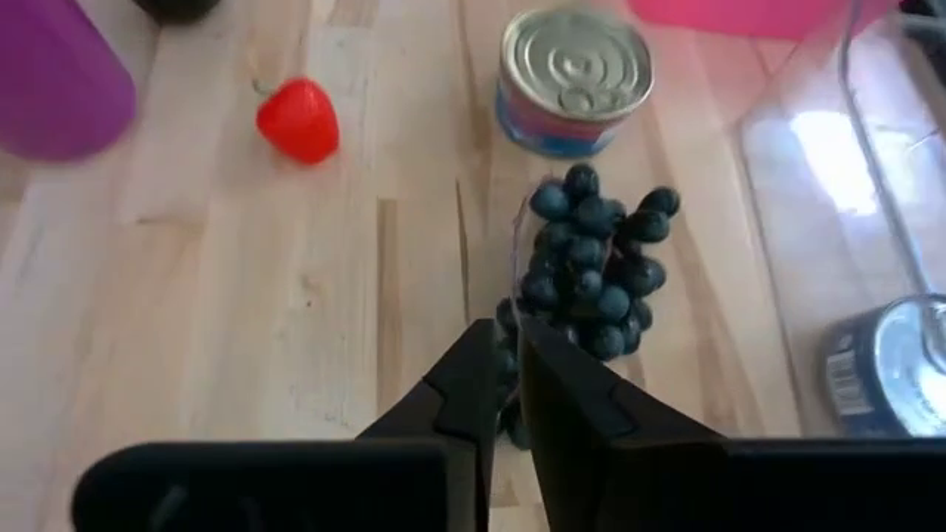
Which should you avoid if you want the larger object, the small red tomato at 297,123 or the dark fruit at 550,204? The dark fruit.
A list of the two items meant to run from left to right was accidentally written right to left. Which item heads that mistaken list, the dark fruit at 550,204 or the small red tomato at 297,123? The dark fruit.
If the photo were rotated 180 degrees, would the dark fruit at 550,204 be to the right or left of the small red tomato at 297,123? Left.
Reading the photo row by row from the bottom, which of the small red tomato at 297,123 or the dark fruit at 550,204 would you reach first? The dark fruit.
